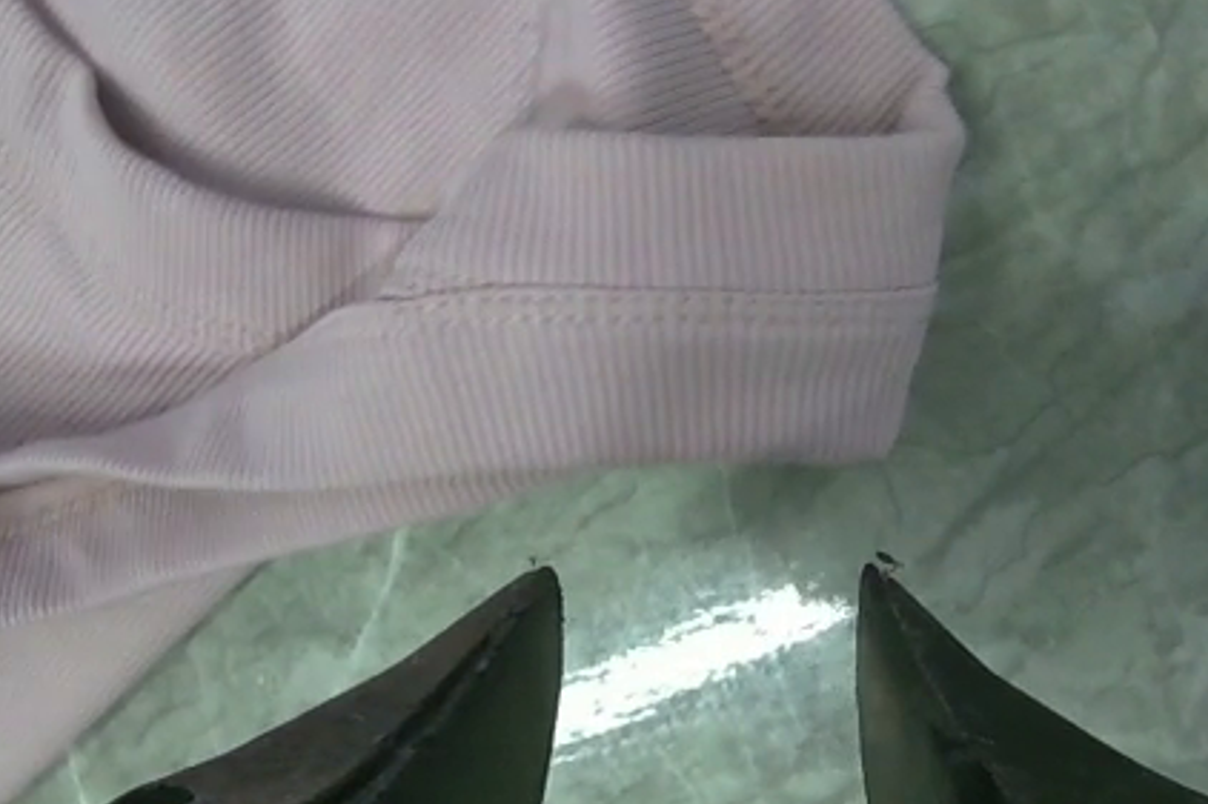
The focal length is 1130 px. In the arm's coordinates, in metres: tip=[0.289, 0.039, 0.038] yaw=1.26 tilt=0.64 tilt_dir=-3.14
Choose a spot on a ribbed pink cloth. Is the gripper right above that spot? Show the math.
Ribbed pink cloth: at (316, 161)
Going straight down, the gripper lands at: (754, 531)
Offset right in the image ≈ -0.070 m
Offset up in the image ≈ 0.056 m
Image right, in the arm's axes = (cos(yaw), sin(yaw)) = (cos(1.26), sin(1.26)) = (0.306, 0.952)
Image up, in the arm's axes = (-sin(yaw), cos(yaw)) = (-0.952, 0.306)
Move = offset right · image right + offset up · image up = -0.070 · (0.306, 0.952) + 0.056 · (-0.952, 0.306) = (-0.075, -0.050) m
Target = tip + move = (0.289, 0.039) + (-0.075, -0.050) = (0.214, -0.011) m
Length of the move = √((-0.075)² + (-0.050)²) = 0.090 m
Lined up (within 0.02 m)? 0.090 ≥ 0.02, so no
